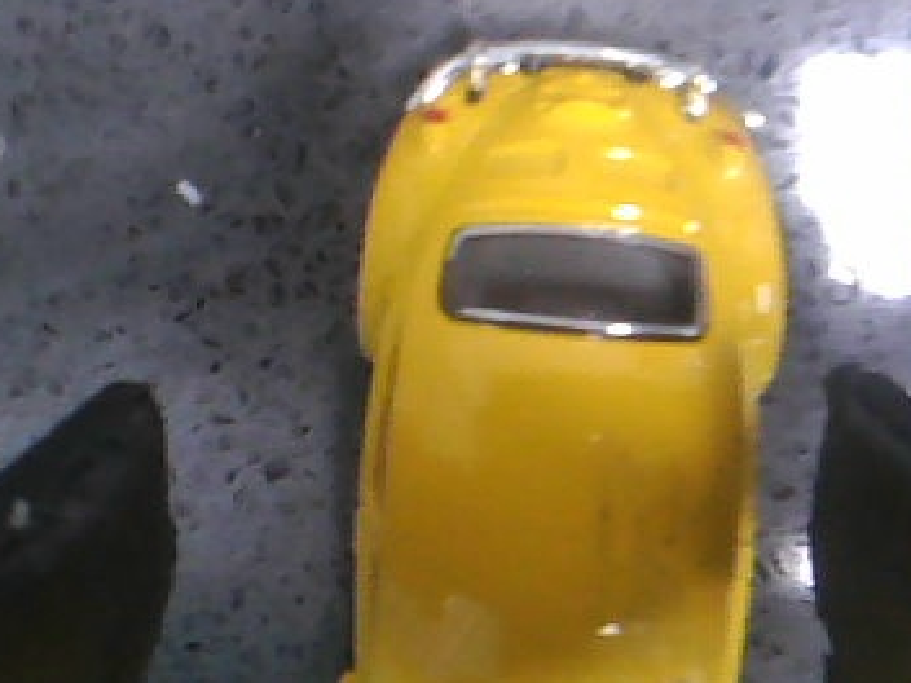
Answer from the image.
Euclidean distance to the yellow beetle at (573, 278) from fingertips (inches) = 1
